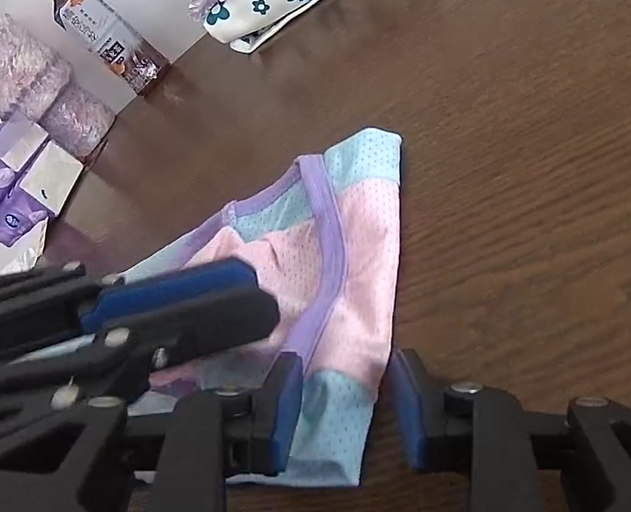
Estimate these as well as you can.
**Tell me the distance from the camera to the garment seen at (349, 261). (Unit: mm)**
roughly 211 mm

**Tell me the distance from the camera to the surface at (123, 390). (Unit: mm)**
roughly 147 mm

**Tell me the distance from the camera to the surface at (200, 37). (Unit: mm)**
roughly 725 mm

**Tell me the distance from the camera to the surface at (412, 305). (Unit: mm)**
roughly 190 mm

